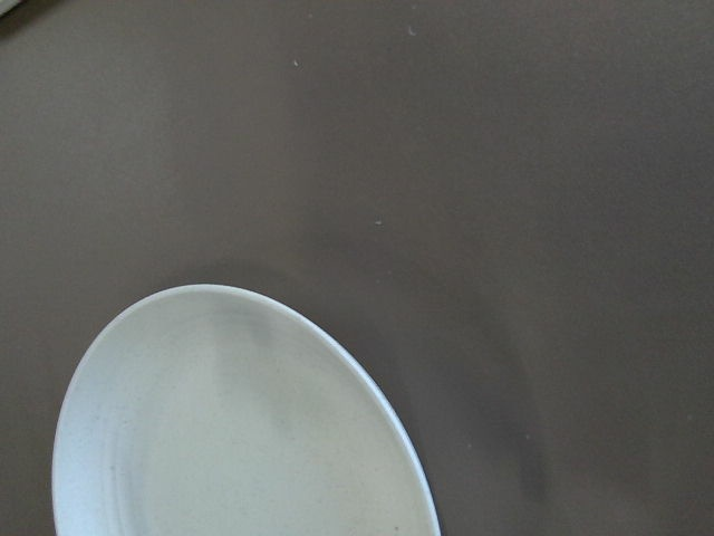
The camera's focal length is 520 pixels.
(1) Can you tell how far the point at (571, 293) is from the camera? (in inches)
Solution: 6.9 in
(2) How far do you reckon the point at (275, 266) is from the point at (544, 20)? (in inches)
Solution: 5.6 in
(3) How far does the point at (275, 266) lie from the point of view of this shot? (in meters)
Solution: 0.228 m
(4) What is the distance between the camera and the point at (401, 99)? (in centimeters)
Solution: 20.1 cm
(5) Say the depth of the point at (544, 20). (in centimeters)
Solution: 17.7 cm
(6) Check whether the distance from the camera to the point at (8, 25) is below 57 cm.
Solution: yes
